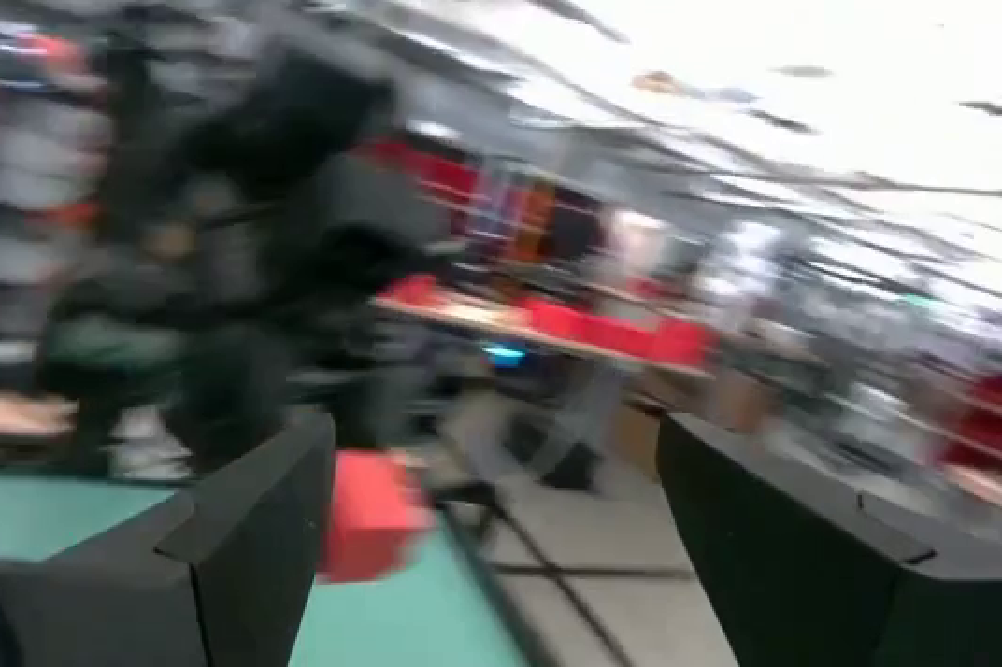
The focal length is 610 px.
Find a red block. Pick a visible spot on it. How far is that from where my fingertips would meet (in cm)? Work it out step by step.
Where the fingertips would meet: pixel (496, 436), depth ≈ 10.9 cm
Red block: pixel (380, 514), depth ≈ 18.7 cm
Forward = object depth - fingertip depth = 18.7 - 10.9 = 7.8 cm
Right of the fingertips ≈ -2.8 cm
Down from the fingertips ≈ 3.8 cm
Distance = √(forward² + right² + down²) = √(7.8² + (-2.8)² + 3.8²) = 9.1 cm
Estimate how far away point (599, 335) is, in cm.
274.2
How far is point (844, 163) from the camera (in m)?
4.097
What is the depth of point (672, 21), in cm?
399.2
